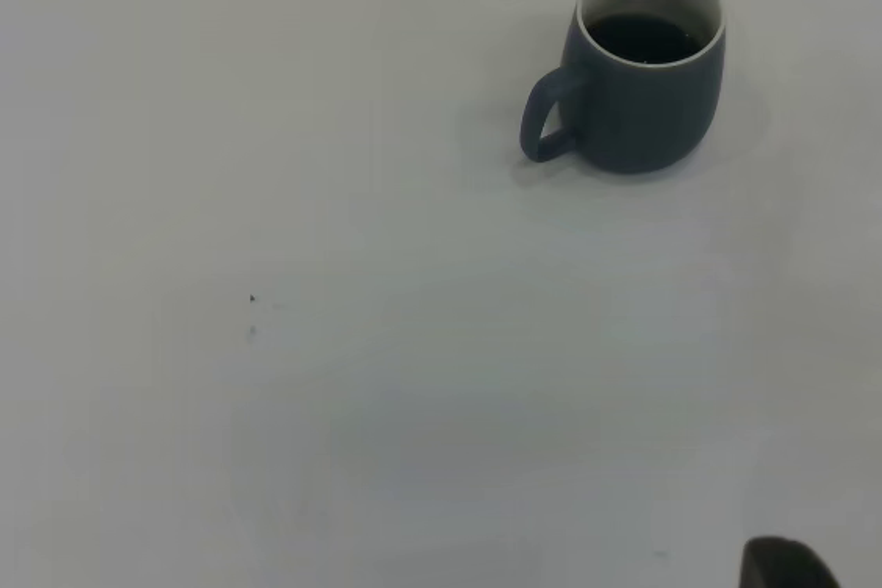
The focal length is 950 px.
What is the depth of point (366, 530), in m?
0.481
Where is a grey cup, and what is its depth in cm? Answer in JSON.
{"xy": [640, 82], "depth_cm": 49.4}
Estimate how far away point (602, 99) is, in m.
0.513
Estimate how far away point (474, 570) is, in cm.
47.1
